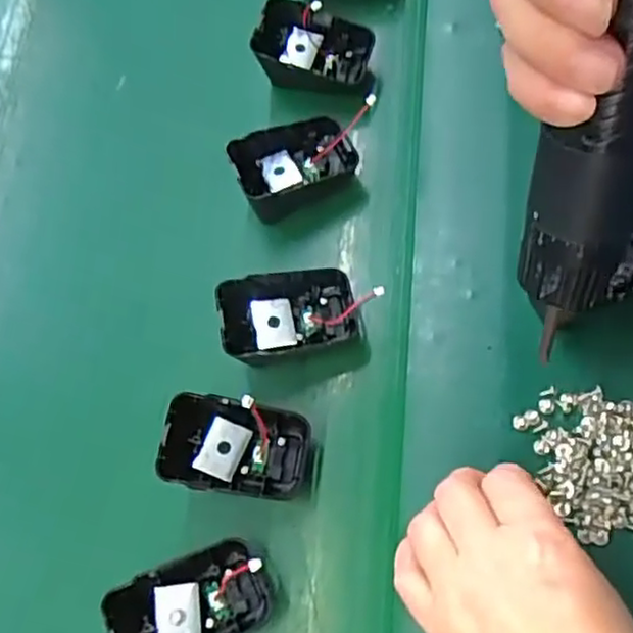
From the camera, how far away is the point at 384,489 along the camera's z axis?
1.152 feet

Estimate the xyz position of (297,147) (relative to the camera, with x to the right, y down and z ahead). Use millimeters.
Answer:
(-11, -98, 405)

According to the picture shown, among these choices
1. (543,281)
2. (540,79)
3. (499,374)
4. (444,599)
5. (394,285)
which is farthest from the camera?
(394,285)

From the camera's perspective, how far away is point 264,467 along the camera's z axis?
13.81 inches

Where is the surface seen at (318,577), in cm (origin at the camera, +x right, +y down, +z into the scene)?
(0.1, 12.7, 33.9)

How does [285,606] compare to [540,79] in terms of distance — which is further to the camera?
[285,606]

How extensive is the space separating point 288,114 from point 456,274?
7.35 inches

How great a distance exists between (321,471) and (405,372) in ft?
0.22

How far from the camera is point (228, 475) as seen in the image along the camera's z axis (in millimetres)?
346

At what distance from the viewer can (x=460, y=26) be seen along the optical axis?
0.42 metres

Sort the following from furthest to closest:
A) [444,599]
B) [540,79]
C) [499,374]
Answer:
[499,374], [444,599], [540,79]

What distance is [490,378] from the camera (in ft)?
1.14

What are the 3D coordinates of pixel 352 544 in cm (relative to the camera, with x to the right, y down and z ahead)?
(1.8, 11.3, 34.4)

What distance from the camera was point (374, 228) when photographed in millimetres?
394

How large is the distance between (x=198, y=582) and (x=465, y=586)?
134 mm

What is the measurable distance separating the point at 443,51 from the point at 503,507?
0.914 feet

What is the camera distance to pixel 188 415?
13.49 inches

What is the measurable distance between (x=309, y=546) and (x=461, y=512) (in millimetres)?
95

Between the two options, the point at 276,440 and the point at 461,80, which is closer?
the point at 276,440

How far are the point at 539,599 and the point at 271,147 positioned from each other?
0.890ft

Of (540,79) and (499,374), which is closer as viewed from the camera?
(540,79)

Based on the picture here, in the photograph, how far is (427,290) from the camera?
0.37 meters

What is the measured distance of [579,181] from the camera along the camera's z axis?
0.20 metres
